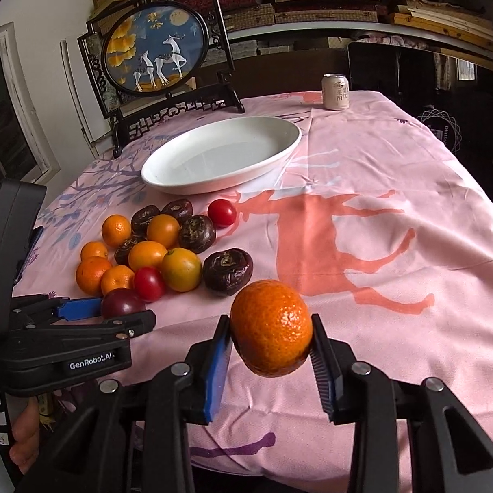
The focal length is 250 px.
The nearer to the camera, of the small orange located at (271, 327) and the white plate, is the small orange.
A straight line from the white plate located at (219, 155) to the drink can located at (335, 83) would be 13.1 inches long.
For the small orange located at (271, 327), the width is 1.3 inches.
